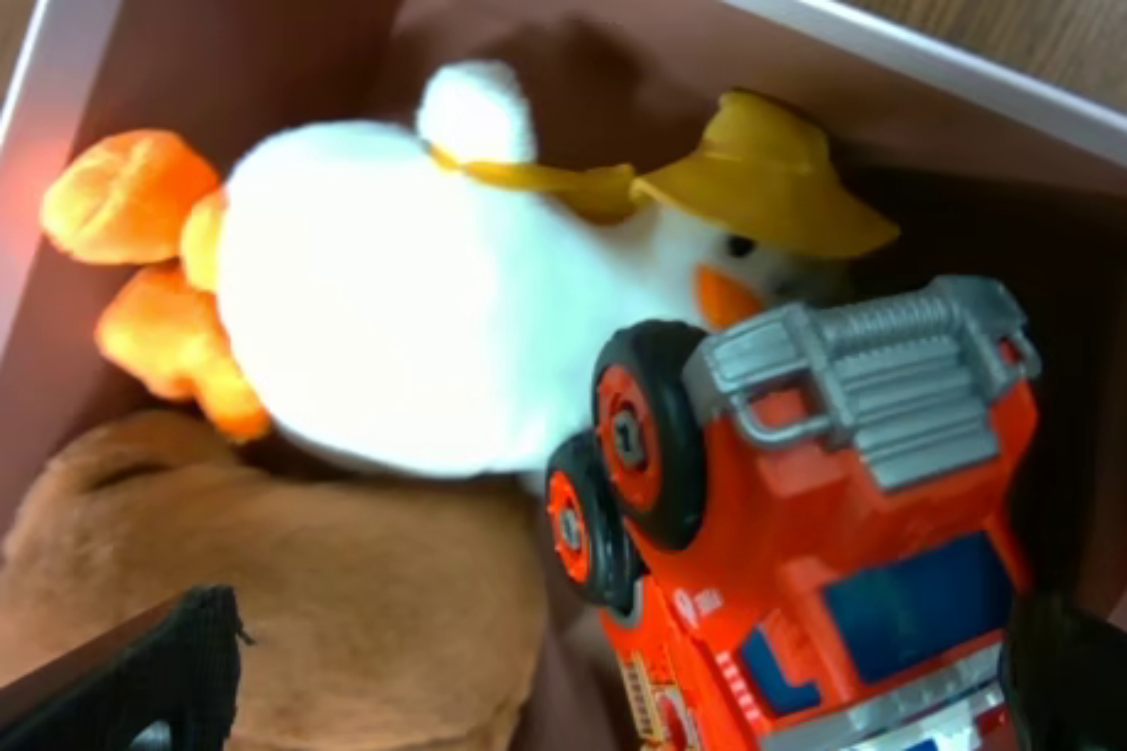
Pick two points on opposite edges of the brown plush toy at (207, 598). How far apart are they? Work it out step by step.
True span ≈ 10.1 cm
Endpoints: (1, 555), (537, 669)
Span in the image = √((537 - 1)² + (669 - 555)²) = 548 px
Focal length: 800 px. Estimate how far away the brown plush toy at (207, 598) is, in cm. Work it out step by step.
Distance from the camera = focal length × true span / span in the image = 800 × 10.1 / 548 = 14.7 cm
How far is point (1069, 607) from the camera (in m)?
0.084
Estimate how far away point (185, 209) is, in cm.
14.6
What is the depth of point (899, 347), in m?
0.107
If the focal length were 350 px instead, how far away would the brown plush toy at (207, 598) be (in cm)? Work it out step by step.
Distance from the camera = focal length × true span / span in the image = 350 × 10.1 / 548 = 6.5 cm
